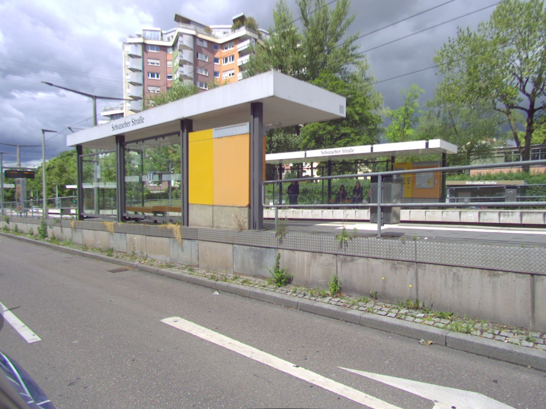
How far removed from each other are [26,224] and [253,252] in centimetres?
1742

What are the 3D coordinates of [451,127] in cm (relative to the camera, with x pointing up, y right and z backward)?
(731, 1733, -3247)

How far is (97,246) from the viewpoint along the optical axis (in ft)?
37.4

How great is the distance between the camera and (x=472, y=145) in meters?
31.7

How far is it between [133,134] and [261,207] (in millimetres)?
5828

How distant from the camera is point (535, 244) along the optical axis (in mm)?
3432

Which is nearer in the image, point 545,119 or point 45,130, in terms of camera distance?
point 45,130

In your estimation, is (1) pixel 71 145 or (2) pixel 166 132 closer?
(2) pixel 166 132

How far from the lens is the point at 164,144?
1208 cm

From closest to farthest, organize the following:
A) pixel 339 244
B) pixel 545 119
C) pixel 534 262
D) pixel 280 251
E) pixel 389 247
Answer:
1. pixel 534 262
2. pixel 389 247
3. pixel 339 244
4. pixel 280 251
5. pixel 545 119

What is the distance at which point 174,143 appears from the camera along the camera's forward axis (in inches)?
465

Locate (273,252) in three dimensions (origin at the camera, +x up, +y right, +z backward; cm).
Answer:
(-80, 1, -588)

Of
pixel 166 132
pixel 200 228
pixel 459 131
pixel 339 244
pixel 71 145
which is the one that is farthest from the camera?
pixel 459 131

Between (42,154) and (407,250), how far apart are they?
56.6ft

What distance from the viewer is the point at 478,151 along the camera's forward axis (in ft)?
108

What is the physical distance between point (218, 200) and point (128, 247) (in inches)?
169

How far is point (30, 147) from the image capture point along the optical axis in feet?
158

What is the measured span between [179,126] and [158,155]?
56.3m

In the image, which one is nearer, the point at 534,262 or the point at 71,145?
the point at 534,262

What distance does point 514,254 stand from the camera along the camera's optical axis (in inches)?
137

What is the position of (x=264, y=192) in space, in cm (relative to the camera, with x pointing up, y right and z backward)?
(22, -14, -619)

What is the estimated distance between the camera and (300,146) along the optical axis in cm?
3631

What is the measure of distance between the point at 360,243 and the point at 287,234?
1350 mm
